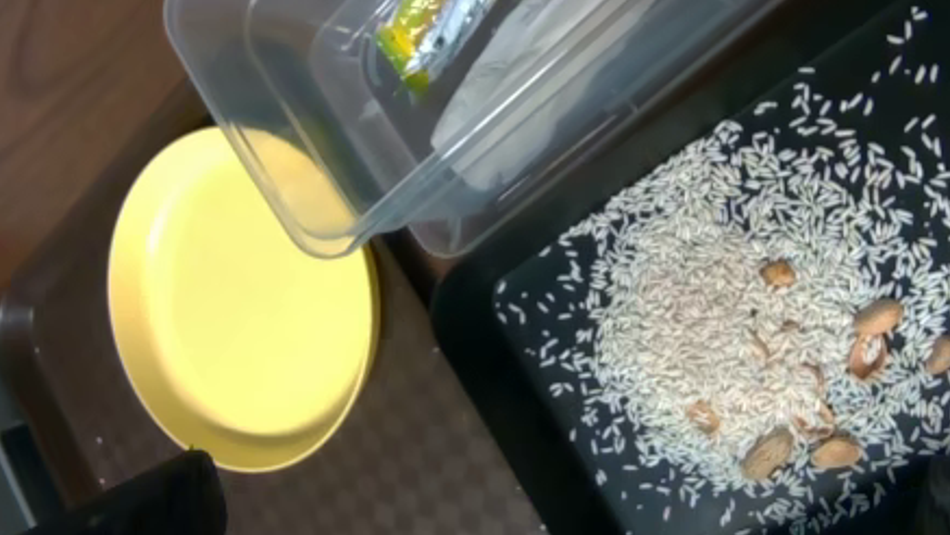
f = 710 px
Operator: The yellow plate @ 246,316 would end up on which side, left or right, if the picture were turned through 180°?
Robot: right
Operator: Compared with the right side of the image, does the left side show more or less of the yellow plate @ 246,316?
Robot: more
